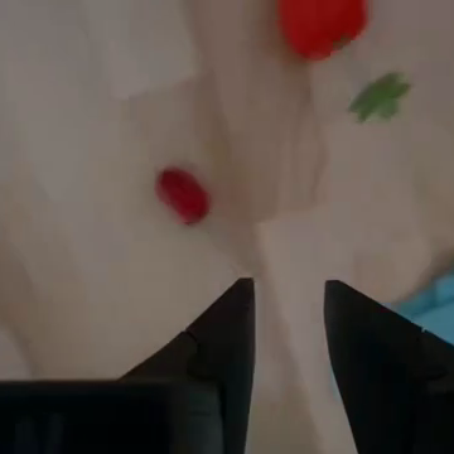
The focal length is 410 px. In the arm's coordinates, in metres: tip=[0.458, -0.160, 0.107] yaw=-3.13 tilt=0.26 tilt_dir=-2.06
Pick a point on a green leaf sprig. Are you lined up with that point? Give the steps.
Green leaf sprig: at (380, 97)
Going straight down, the gripper lands at: (247, 242)
Offset right in the image ≈ 0.069 m
Offset up in the image ≈ 0.074 m
Image right, in the arm's axes = (cos(yaw), sin(yaw)) = (cos(-3.13), sin(-3.13)) = (-1.000, -0.012)
Image up, in the arm's axes = (-sin(yaw), cos(yaw)) = (0.012, -1.000)
Move = offset right × image right + offset up × image up = 0.069 × (-1.000, -0.012) + 0.074 × (0.012, -1.000) = (-0.068, -0.075) m
Goal = tip + move = (0.458, -0.160) + (-0.068, -0.075) = (0.390, -0.235) m
Length of the move = √((-0.068)² + (-0.075)²) = 0.101 m
Lined up (within 0.02 m)? 0.101 ≥ 0.02, so no
